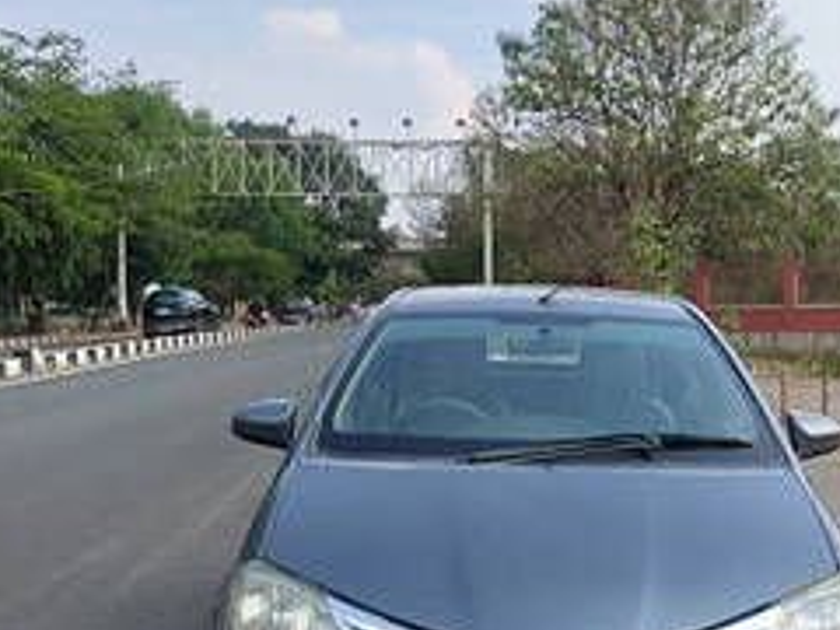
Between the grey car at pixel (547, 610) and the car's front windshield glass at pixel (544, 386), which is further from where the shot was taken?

The car's front windshield glass

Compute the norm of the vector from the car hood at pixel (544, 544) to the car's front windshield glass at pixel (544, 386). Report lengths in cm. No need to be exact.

Roughly 127 cm

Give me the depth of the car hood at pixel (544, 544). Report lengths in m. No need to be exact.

Roughly 3.73 m

